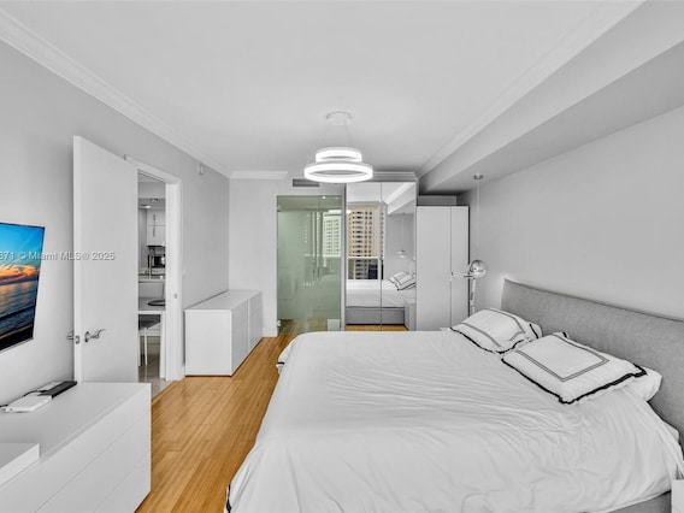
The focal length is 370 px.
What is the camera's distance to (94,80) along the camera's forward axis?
8.08 ft

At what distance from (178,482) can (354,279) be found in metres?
3.51

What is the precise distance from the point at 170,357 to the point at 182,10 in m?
3.45

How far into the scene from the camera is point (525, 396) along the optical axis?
208 cm

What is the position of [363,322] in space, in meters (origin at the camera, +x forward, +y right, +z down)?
(5.65, 0.33, 1.01)

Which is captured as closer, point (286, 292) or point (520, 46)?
point (520, 46)

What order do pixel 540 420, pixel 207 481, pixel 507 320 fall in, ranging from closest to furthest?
pixel 540 420 < pixel 207 481 < pixel 507 320

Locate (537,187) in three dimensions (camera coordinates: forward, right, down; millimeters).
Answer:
(3431, 1849, -654)

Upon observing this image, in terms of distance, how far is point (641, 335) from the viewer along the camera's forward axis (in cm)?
208

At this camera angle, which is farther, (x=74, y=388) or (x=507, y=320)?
(x=507, y=320)

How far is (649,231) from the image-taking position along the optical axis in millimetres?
2186

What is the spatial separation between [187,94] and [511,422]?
2992 mm

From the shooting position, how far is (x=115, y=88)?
2636mm

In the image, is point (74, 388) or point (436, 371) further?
point (436, 371)

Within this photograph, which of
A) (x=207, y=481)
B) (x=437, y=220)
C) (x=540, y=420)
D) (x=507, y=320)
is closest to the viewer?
(x=540, y=420)

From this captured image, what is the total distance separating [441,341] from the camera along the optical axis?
3.27 metres

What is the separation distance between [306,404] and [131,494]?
1.06 m

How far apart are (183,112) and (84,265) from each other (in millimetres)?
1565

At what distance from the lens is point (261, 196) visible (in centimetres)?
582

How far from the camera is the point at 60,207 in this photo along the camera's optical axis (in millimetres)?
2264

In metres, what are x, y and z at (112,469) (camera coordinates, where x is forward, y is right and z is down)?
(1.84, -1.15, 1.06)

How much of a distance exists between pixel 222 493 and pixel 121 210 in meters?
2.04

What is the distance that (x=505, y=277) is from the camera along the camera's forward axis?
4.05 m
